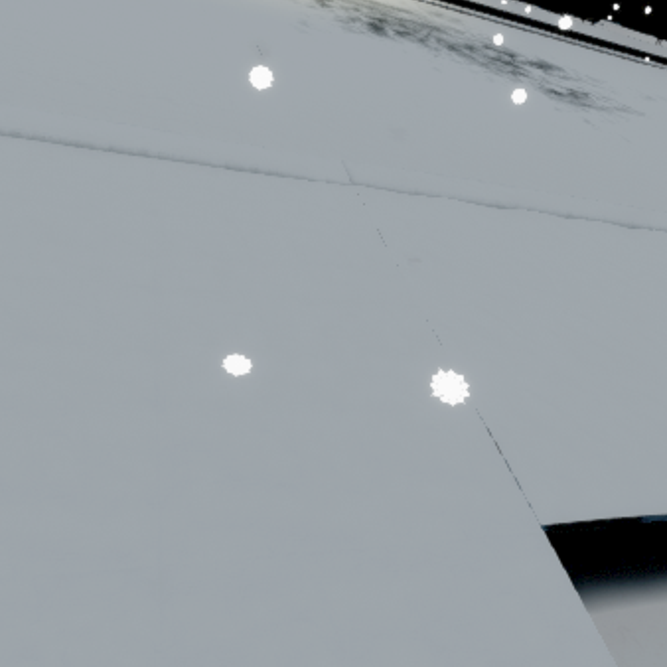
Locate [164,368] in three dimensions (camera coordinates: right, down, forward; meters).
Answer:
(-0.60, 0.11, 2.30)

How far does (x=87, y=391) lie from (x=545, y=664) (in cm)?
159

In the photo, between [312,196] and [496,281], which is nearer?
[496,281]

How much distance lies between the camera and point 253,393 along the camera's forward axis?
231 centimetres

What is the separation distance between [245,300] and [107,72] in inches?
138

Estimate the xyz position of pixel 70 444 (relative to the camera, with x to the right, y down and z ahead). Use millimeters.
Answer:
(-780, 319, 1960)

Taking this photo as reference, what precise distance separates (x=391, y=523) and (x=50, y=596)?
960 millimetres

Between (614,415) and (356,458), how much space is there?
132 cm

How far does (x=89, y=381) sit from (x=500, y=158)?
5.10m

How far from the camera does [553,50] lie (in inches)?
538

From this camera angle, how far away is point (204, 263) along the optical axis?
2887 mm

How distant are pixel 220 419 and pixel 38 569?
2.28ft

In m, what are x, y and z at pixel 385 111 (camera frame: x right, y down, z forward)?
(0.55, -2.35, 6.39)

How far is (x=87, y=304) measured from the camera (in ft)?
8.06

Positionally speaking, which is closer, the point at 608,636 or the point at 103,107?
the point at 608,636

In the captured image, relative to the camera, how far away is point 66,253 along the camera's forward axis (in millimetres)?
2678

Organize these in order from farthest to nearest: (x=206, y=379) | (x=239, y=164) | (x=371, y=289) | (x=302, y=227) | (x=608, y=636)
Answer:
(x=239, y=164), (x=302, y=227), (x=371, y=289), (x=608, y=636), (x=206, y=379)

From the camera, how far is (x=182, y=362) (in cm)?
236

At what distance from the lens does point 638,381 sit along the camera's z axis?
10.0ft

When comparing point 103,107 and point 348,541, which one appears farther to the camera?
point 103,107

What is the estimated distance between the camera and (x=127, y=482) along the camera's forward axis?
1.91 metres

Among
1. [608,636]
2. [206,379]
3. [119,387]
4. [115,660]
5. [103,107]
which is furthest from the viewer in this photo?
[103,107]

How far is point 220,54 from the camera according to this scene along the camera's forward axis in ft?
21.0
